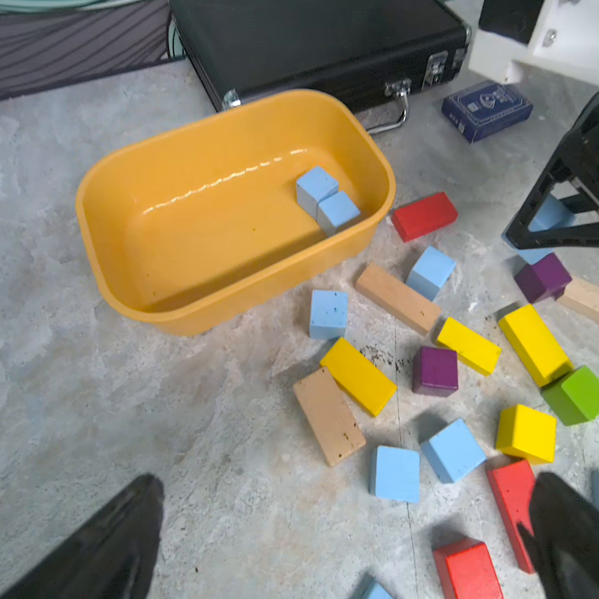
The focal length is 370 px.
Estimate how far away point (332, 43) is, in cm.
39.8
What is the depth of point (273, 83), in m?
0.363
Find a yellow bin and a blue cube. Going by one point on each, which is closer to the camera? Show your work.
Yellow bin: at (200, 236), depth ≈ 35.4 cm
Blue cube: at (453, 451), depth ≈ 25.9 cm
Compare the depths: 25.9 < 35.4
Closer: blue cube
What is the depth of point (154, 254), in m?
0.344
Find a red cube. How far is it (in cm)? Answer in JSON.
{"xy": [464, 559], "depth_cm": 23.2}
